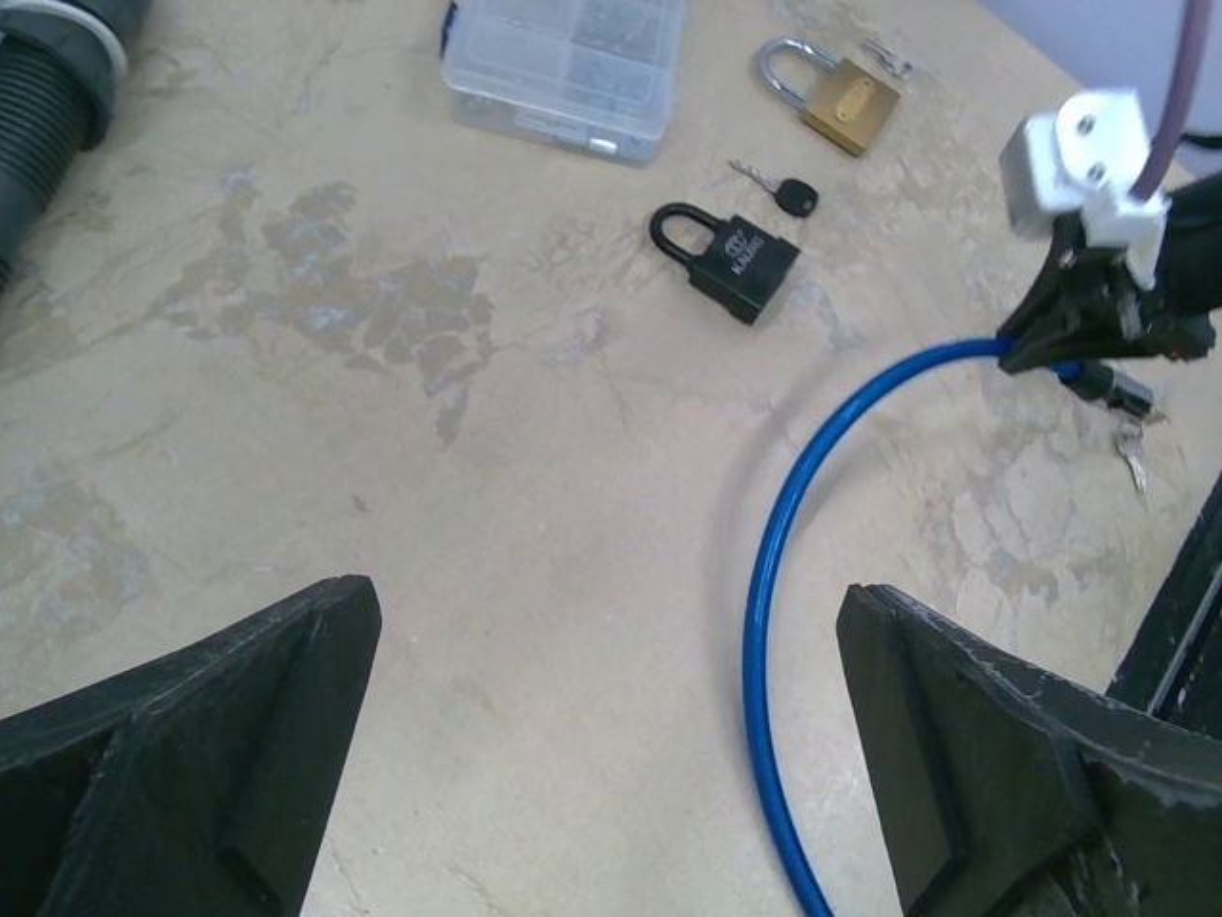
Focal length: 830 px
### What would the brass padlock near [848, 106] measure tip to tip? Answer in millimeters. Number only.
105

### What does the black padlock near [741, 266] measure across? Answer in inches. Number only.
2.0

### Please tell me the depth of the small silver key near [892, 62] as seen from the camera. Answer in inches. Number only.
24.4

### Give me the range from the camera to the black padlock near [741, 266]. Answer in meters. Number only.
0.486

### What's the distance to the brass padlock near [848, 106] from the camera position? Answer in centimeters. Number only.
57.0

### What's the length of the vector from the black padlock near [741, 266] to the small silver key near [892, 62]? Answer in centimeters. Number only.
26.4

